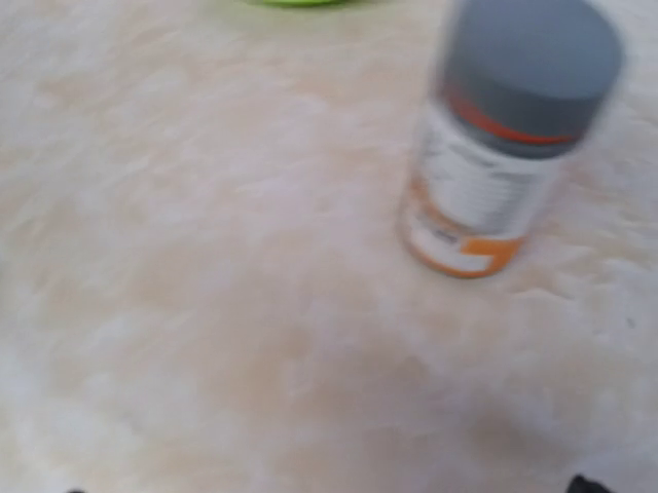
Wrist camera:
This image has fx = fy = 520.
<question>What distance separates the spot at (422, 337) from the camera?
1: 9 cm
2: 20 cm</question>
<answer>2</answer>
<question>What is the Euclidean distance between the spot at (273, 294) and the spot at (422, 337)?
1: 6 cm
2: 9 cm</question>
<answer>1</answer>
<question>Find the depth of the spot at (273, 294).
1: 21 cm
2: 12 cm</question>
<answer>1</answer>
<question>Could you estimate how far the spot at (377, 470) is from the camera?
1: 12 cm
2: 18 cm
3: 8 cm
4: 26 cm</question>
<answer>2</answer>
